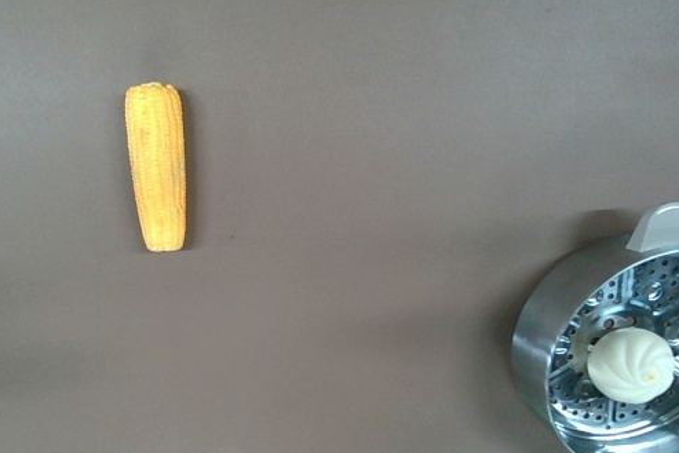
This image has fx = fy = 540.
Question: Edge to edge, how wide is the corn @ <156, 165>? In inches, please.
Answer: 2.0 in

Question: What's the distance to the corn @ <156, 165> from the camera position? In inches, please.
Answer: 19.1 in

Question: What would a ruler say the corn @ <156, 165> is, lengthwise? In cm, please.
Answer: 15.4 cm

